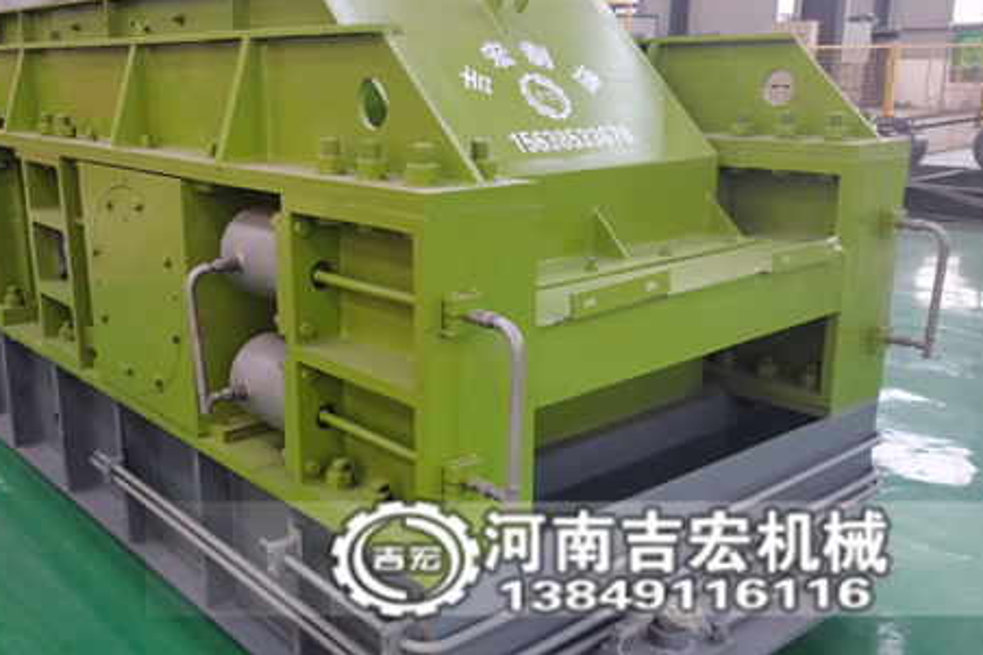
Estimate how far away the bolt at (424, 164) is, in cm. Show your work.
Opposite edges: (422, 142), (422, 186)
Physical size ≈ 8.4 cm
Size in pixels = 186 - 142 = 44 px
Focal length ≈ 980 px
Distance = focal length · physical size / size in pixels = 980 · 8.4 / 44 = 187.1 cm
